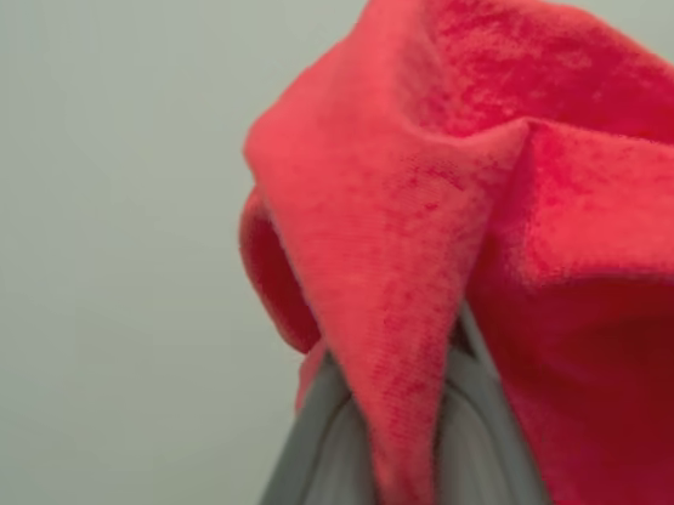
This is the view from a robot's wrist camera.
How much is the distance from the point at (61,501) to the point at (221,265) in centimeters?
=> 25.4
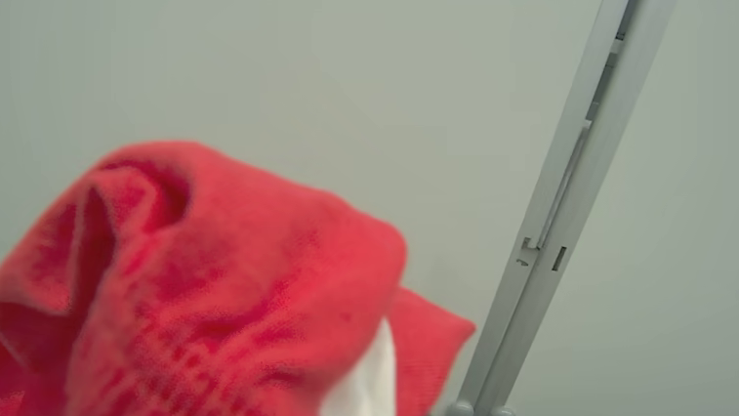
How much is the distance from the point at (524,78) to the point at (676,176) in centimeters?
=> 23.8
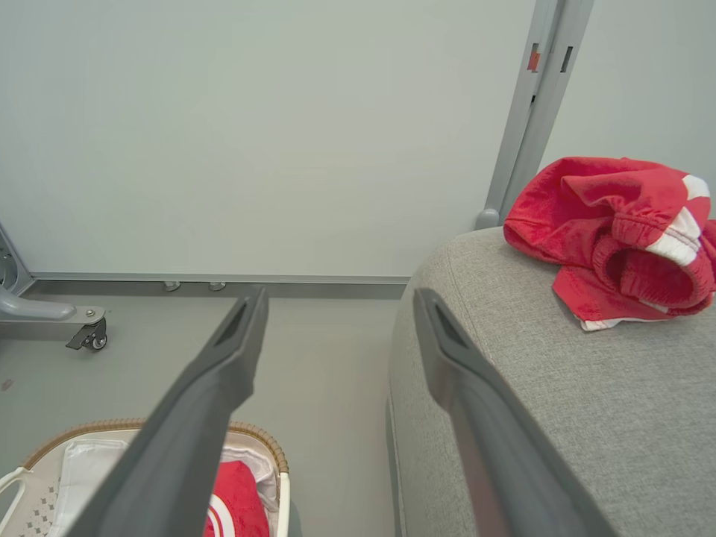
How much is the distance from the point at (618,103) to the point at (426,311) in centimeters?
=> 68.7
